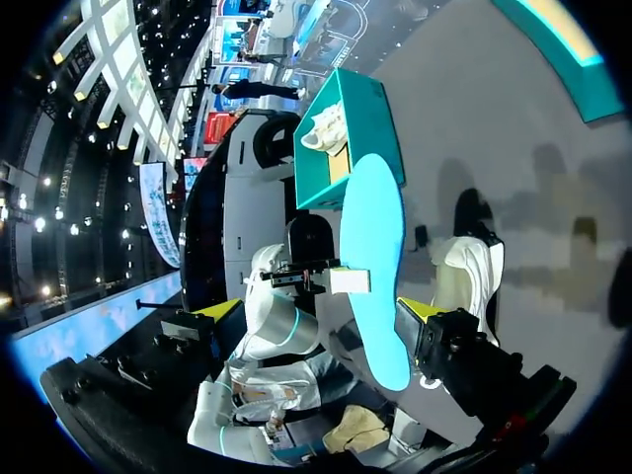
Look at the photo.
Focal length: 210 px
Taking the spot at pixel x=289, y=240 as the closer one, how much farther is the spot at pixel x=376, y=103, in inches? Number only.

6.1

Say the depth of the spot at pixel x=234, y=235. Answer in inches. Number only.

95.4

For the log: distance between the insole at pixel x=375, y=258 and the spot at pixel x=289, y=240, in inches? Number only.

5.2

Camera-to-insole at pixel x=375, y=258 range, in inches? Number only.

7.3

